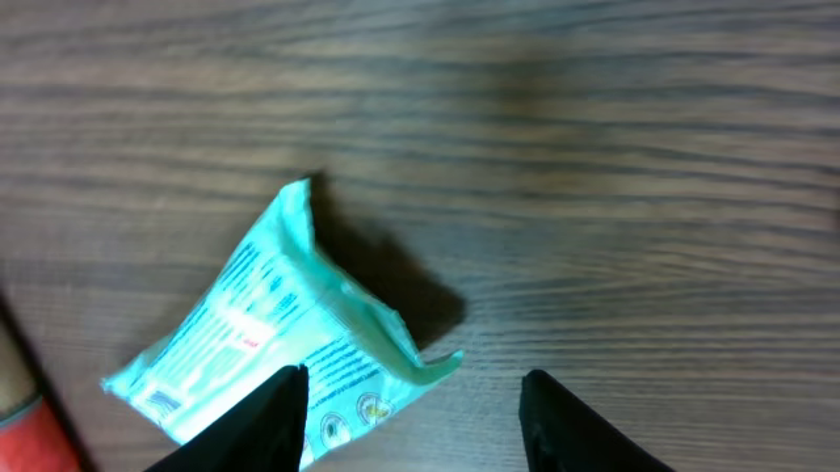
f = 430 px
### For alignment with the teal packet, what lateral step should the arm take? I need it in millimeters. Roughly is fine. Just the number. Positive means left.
40

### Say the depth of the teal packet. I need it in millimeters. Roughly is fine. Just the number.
127

